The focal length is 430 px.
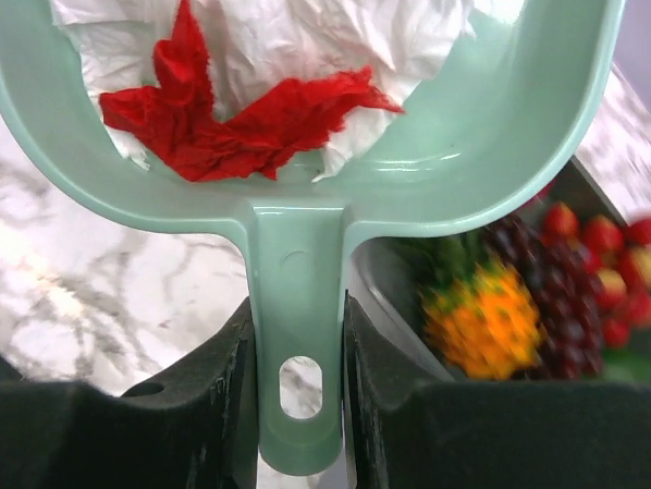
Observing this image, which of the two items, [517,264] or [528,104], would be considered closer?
[528,104]

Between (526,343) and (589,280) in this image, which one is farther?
(589,280)

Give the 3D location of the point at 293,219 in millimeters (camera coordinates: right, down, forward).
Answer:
(-8, -7, 112)

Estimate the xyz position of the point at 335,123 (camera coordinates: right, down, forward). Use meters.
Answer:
(0.003, -0.034, 0.122)

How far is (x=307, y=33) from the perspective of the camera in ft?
0.381

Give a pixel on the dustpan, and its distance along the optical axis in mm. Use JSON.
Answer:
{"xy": [297, 269], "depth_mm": 114}

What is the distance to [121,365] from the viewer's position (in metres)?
0.373

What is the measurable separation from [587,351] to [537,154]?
35.7cm

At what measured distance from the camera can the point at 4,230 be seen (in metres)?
0.356

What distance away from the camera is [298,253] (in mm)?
113

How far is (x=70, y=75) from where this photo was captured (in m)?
0.115

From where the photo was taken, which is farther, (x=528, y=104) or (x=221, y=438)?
(x=528, y=104)

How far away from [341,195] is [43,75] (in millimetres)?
82

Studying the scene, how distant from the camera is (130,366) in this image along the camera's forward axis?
1.231 ft

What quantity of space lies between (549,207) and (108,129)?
47.4 centimetres

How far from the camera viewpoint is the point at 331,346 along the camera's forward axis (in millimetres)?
120

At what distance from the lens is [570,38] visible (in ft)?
0.331

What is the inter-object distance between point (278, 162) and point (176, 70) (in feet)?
0.120
